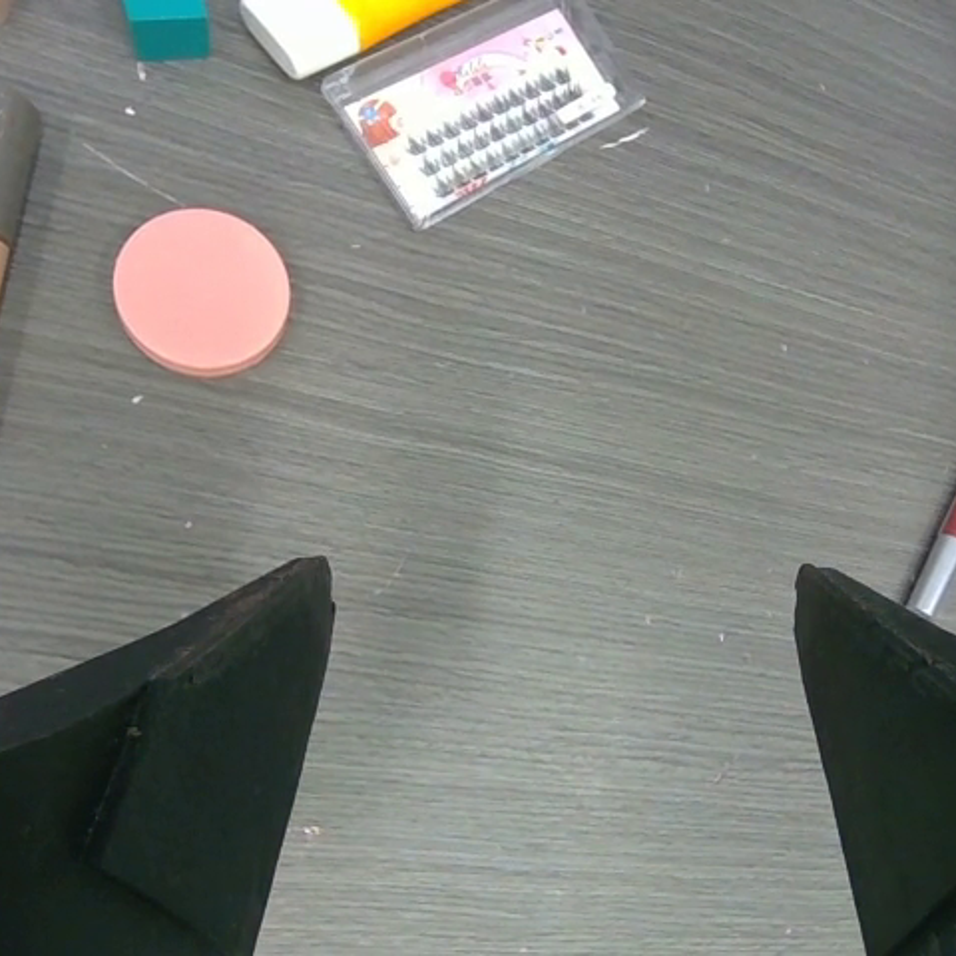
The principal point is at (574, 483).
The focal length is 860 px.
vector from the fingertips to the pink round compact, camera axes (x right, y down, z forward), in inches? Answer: (-4.7, -3.2, 5.3)
